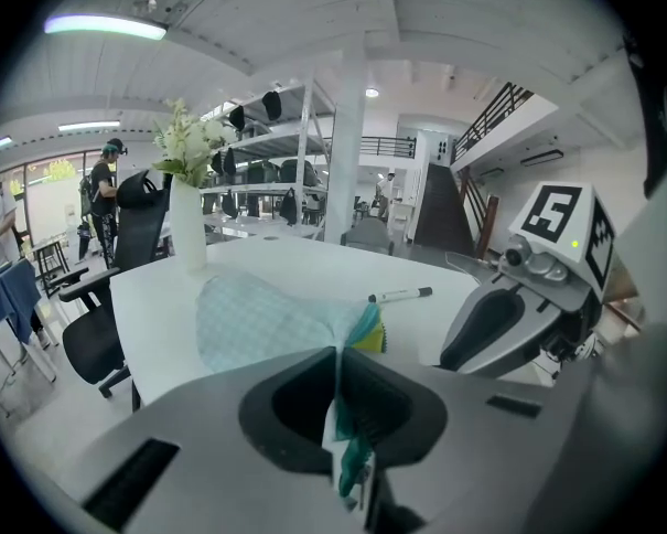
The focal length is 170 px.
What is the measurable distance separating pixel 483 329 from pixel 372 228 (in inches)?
64.09

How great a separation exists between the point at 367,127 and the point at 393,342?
7.35 m

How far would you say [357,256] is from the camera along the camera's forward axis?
49.8cm

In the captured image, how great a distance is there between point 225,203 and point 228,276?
151.6 cm

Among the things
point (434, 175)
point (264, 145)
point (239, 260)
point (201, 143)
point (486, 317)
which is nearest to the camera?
point (486, 317)

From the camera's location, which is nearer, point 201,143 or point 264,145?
point 201,143

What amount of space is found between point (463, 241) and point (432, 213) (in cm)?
100.9

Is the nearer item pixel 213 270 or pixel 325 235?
pixel 213 270

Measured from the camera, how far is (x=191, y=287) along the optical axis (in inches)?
9.81

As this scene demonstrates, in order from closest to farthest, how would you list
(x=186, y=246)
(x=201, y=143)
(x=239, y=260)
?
1. (x=201, y=143)
2. (x=186, y=246)
3. (x=239, y=260)

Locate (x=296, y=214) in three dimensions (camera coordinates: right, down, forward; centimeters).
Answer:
(-28.4, -39.8, 121.4)

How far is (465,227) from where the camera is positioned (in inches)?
134.74

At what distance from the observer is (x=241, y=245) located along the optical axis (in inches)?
19.92

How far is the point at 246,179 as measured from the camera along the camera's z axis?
1.50 m

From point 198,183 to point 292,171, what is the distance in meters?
1.23

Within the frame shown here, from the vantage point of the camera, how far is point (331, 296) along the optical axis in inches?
11.01

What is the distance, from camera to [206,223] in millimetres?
1688

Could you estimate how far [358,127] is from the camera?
1312mm

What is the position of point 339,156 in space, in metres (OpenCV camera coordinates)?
(0.049, -1.033, 1.379)

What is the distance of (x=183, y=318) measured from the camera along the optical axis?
0.18m

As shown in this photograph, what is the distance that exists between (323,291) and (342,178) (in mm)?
1448

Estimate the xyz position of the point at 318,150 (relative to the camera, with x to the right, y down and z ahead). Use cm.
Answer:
(-15.8, -117.4, 147.3)

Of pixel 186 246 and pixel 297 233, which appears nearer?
pixel 186 246
